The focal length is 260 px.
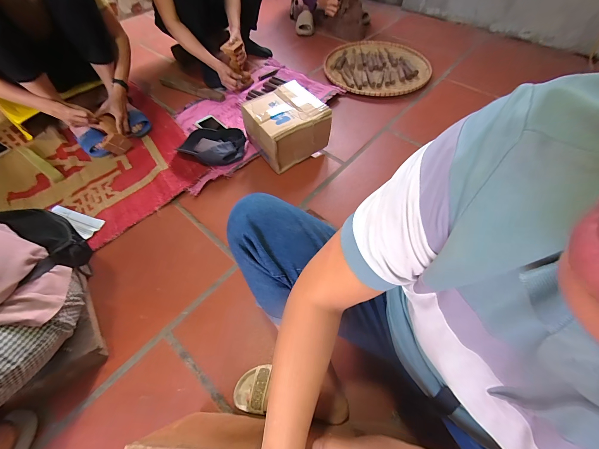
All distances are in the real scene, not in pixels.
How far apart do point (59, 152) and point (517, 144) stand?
1327 millimetres

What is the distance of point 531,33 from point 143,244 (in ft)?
6.653

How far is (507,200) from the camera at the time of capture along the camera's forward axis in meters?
0.157

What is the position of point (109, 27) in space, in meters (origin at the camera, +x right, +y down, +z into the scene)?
(-0.649, -0.674, 0.880)

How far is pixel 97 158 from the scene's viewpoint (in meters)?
0.970

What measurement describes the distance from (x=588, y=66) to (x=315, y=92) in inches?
49.47

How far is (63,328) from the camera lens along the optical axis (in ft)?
1.592

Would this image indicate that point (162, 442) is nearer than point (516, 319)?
No

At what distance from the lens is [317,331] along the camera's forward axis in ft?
0.953

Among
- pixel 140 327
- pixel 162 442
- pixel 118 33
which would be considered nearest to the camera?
pixel 162 442

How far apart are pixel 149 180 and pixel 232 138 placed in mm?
332

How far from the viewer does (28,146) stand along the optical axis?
0.957m

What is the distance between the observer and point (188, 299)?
69.3 centimetres

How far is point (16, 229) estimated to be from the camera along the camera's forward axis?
20.82 inches

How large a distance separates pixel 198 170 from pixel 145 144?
0.846 feet

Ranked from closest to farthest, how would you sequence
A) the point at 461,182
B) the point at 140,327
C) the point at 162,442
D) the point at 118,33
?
the point at 461,182 < the point at 162,442 < the point at 140,327 < the point at 118,33

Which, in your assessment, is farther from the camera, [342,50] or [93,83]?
[342,50]

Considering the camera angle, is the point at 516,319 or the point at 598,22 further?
the point at 598,22

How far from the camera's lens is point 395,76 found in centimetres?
121.8

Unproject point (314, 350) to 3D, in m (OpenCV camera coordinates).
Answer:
(0.017, 0.141, 0.289)

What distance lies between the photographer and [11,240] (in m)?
0.465

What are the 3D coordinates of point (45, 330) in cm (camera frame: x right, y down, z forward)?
(-44.4, 18.6, 45.1)

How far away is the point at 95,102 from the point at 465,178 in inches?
54.62
